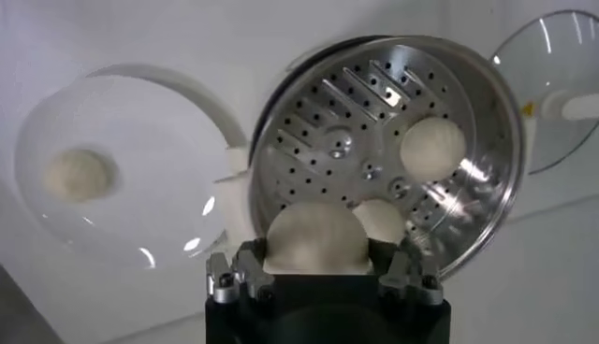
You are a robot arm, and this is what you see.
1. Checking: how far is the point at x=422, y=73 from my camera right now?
around 0.347 meters
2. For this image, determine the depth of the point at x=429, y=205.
around 0.415 meters
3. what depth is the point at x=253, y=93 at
around 0.473 meters
